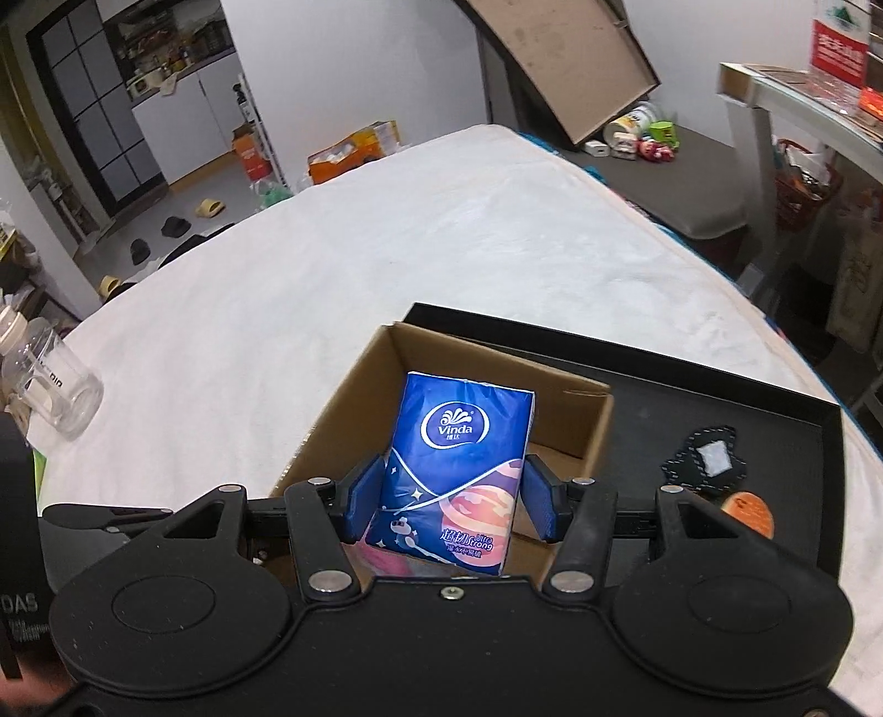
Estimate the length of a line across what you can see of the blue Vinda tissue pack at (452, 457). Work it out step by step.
True span ≈ 6.2 cm
Edges: (432, 560), (468, 379)
Span in pixels = √((468 - 432)² + (560 - 379)²) = 185 px
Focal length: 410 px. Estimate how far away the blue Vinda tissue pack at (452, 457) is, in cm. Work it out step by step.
Distance = focal length · true span / span in pixels = 410 · 6.2 / 185 = 13.7 cm
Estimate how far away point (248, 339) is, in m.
0.449
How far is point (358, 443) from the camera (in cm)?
27.3
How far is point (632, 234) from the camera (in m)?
0.443
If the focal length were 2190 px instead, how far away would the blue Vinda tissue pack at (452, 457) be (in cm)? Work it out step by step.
Distance = focal length · true span / span in pixels = 2190 · 6.2 / 185 = 73.4 cm
